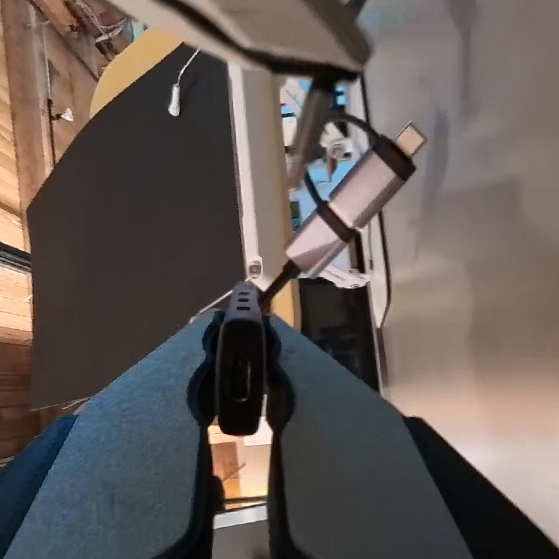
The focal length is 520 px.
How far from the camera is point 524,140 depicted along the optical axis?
4.45 inches

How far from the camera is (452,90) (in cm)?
16.7

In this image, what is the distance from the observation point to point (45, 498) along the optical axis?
7.1 centimetres

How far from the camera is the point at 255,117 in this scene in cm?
38.8

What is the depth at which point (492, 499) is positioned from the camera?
0.250 ft

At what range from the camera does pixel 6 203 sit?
4.437m

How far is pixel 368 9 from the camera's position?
359 millimetres

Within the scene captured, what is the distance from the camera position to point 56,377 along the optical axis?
0.592 meters
